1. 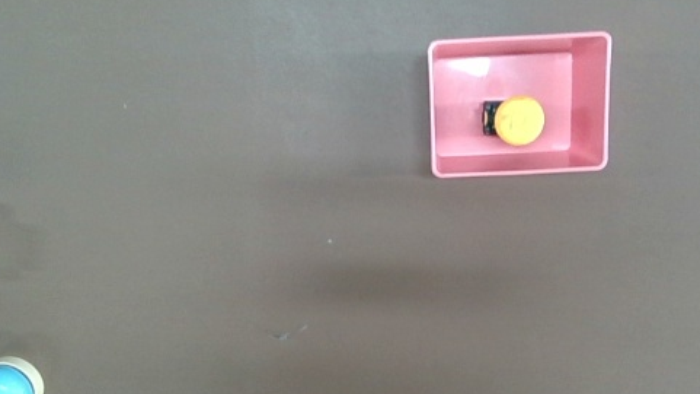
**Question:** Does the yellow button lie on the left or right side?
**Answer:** right

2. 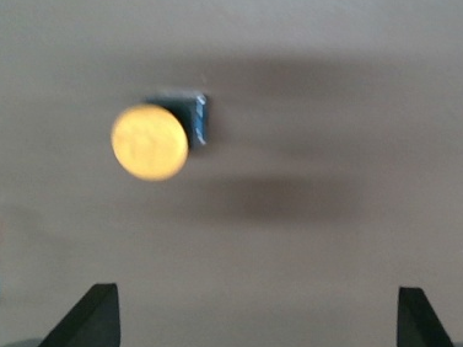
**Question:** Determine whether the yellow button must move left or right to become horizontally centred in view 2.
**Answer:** right

